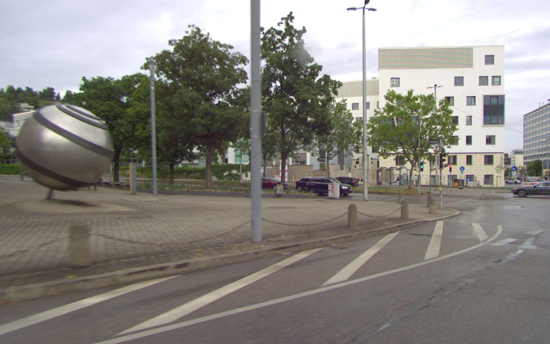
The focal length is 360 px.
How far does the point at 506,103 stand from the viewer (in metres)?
67.6

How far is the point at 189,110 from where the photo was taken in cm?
2919

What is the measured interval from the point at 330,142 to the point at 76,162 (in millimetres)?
29366

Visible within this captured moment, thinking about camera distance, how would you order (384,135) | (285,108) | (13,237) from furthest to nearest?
(384,135) → (285,108) → (13,237)

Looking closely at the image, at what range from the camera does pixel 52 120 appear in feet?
39.8

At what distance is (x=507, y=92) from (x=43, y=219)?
7841 cm

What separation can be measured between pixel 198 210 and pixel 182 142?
53.2 ft

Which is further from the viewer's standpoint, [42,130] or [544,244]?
[42,130]

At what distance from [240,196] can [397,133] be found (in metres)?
20.9

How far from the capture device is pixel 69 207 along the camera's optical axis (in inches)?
489

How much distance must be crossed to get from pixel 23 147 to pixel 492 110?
75.7 metres

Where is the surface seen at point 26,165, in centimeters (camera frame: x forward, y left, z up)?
(1232, 828, 20)

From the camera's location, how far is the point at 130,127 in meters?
32.4

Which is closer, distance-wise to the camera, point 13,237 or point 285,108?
point 13,237

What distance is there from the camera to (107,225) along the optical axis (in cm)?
964

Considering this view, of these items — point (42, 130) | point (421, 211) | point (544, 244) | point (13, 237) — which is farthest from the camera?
point (421, 211)

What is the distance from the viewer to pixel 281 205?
17219 mm

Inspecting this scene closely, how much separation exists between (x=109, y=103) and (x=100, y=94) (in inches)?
66.1

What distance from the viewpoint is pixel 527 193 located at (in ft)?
106

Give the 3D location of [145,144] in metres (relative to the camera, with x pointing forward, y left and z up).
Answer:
(33.25, 11.74, 2.38)

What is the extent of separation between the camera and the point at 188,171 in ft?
215

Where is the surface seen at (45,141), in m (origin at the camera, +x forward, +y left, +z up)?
(11.91, 7.37, 0.93)
